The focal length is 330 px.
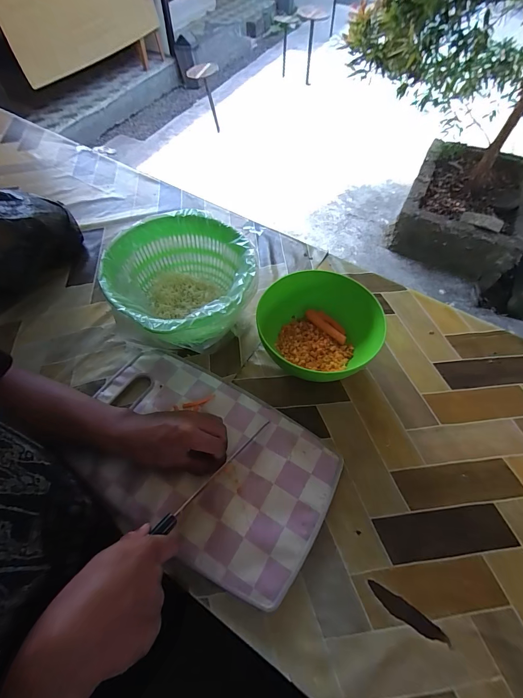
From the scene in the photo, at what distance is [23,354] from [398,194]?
2582 mm

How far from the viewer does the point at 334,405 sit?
0.504m

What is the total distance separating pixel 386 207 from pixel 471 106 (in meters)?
0.682

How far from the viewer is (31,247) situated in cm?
51.9

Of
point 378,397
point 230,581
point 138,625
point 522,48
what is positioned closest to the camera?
point 138,625

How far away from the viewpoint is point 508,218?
1.904m

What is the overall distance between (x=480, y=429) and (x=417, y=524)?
0.573ft

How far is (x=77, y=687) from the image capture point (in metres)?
0.233

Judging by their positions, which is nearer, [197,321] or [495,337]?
[197,321]

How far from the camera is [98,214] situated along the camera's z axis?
707 mm

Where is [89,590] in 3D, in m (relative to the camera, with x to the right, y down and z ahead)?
(-0.139, 0.196, 0.268)

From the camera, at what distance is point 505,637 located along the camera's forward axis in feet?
1.191

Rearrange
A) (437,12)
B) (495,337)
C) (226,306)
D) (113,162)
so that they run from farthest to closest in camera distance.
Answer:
(437,12)
(113,162)
(495,337)
(226,306)

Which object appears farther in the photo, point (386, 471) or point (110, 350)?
point (110, 350)

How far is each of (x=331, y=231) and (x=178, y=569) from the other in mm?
2183

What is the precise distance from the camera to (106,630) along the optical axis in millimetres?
252

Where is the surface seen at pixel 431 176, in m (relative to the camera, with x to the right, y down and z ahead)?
(1.068, -1.085, 2.074)

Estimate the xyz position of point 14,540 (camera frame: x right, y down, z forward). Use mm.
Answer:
(-193, 149, 258)

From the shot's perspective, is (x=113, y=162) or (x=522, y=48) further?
(x=522, y=48)

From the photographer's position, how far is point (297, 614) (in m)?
0.368

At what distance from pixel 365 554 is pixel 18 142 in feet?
3.831

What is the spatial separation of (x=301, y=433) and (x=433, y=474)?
7.43 inches

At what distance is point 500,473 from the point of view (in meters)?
0.455
